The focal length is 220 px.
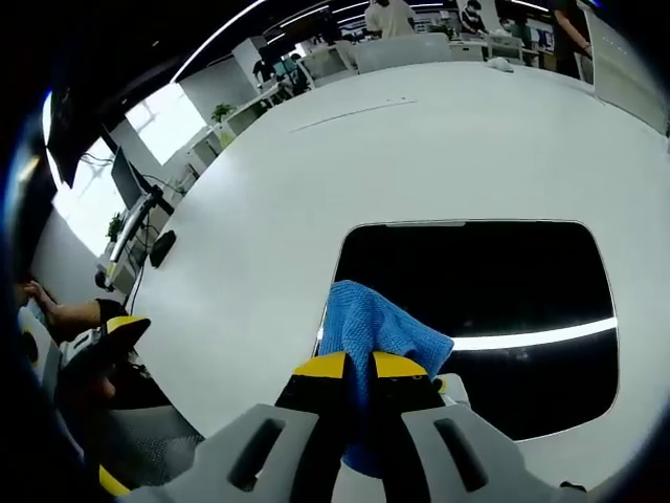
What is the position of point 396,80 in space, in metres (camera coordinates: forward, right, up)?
(0.528, 0.157, 0.559)

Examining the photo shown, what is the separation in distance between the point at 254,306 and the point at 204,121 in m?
5.703

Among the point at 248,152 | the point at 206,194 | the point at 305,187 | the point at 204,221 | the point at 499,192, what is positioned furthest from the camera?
the point at 248,152

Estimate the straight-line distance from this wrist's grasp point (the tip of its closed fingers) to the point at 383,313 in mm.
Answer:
28

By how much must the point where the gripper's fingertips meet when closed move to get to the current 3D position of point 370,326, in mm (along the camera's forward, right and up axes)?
(-18, 1, 18)

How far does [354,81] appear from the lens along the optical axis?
696mm

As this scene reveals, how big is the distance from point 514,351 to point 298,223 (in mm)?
233

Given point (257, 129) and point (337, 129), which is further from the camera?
point (257, 129)

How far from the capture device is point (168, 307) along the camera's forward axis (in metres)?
0.262

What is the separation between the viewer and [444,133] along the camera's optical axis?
253 mm

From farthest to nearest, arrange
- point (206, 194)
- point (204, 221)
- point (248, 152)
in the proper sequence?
point (248, 152) > point (206, 194) > point (204, 221)

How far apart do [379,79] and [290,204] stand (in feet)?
2.244

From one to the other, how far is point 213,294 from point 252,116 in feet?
13.739

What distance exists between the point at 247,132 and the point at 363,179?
31.83 inches

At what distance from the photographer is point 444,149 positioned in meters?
0.232

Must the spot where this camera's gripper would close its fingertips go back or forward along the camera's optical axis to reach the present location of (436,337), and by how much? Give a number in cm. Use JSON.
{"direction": "back", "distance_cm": 2.3}

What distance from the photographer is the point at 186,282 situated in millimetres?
274

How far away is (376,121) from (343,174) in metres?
0.170

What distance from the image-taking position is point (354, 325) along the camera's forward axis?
0.355 ft

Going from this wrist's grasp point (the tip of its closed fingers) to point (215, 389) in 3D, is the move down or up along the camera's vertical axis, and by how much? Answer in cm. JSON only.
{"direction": "down", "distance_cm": 7.4}

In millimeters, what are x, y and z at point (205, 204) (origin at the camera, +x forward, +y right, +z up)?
(430, -332, 117)

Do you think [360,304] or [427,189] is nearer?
[360,304]

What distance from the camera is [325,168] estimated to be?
0.969 ft

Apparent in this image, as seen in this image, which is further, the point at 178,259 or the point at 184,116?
the point at 184,116

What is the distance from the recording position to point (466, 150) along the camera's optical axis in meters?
0.219

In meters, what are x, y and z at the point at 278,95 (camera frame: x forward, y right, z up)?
(3.052, -1.220, 2.849)

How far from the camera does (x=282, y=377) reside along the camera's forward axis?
0.145 metres
